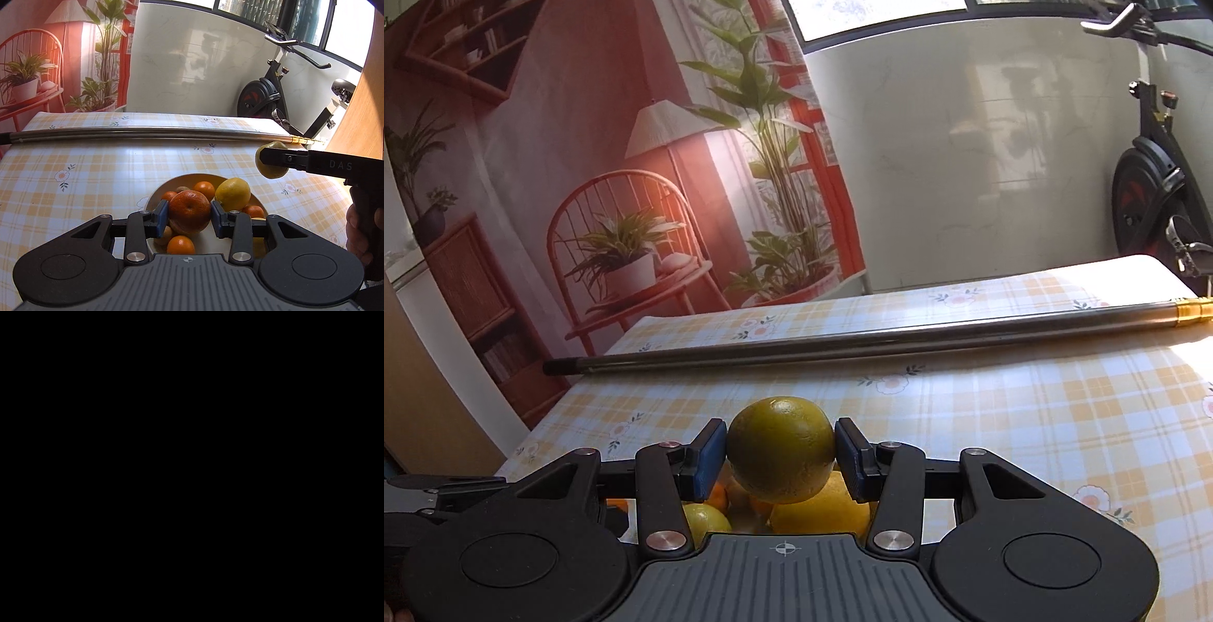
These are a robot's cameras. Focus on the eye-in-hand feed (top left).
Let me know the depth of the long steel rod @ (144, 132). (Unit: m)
It's 0.396 meters away.
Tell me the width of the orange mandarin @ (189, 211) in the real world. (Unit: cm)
Around 3.1 centimeters, I'd say.
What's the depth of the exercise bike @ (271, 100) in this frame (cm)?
112.6 centimeters.
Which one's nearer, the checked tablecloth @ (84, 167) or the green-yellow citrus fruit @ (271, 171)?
The green-yellow citrus fruit is closer to the camera.
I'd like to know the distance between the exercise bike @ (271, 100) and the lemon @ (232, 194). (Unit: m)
Around 1.125 meters, point to point.
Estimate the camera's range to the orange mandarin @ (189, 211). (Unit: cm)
I'd say 12.5 centimeters.
